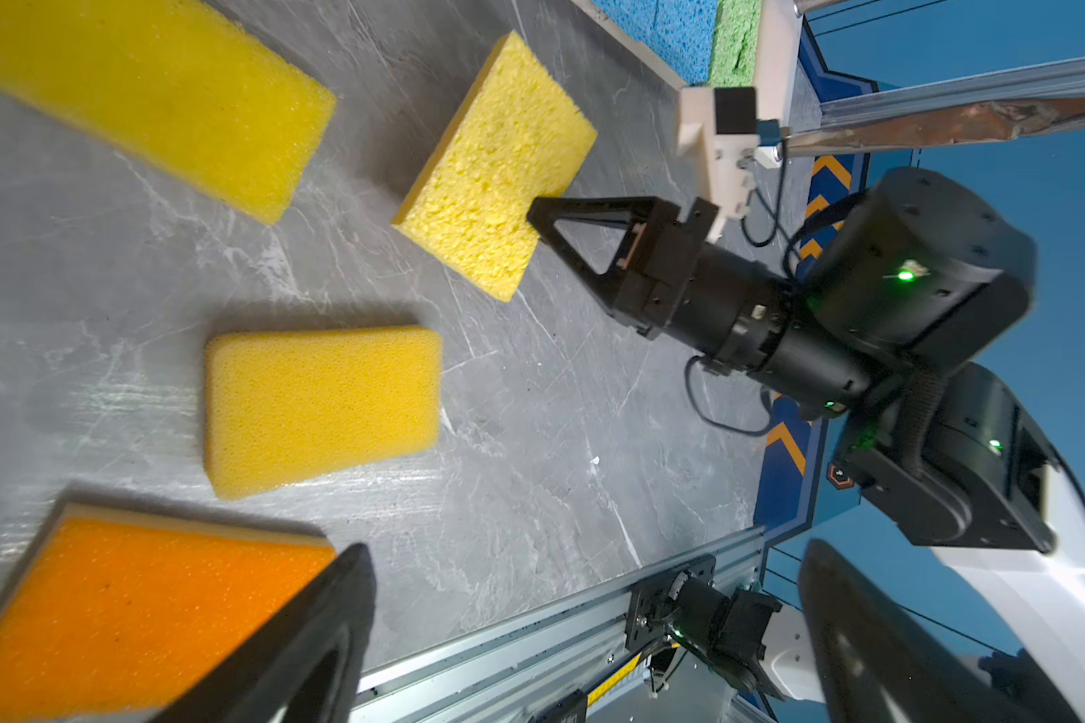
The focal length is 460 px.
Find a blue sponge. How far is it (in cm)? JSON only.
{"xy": [670, 40], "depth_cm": 33.3}
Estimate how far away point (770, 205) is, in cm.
69.8
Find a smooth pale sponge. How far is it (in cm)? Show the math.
Location: (322, 402)
Edge pixels: (321, 331), (326, 472)
Apparent span = sqrt((326 - 321)^2 + (472 - 331)^2) = 141 px
Real span: about 7.0 cm
Depth = focal length * real span / apparent span = 460 * 7.0 / 141 = 22.8 cm
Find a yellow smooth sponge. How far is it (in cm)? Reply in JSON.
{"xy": [83, 32], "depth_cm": 16.8}
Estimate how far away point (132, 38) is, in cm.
17.8
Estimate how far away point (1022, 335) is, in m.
0.661
